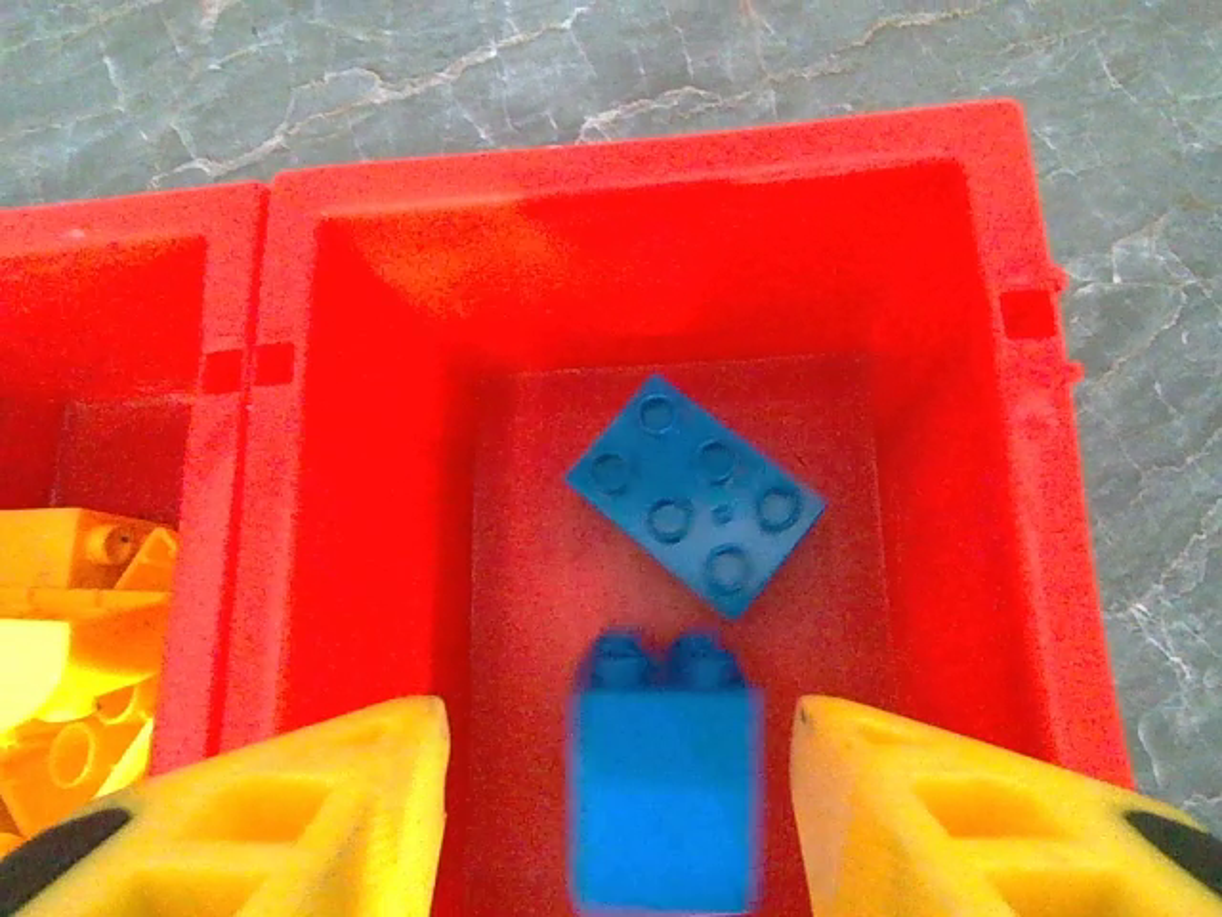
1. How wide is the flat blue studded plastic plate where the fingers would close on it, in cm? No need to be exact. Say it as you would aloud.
three centimetres
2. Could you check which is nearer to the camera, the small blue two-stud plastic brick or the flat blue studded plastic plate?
the small blue two-stud plastic brick
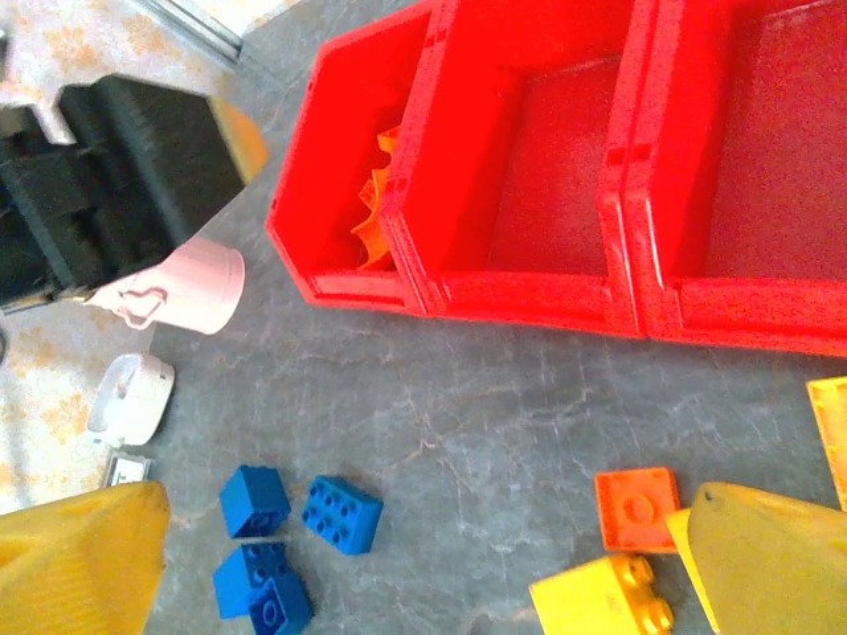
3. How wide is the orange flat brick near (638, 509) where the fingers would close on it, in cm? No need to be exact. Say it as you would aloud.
three centimetres
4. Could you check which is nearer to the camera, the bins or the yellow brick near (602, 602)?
the yellow brick
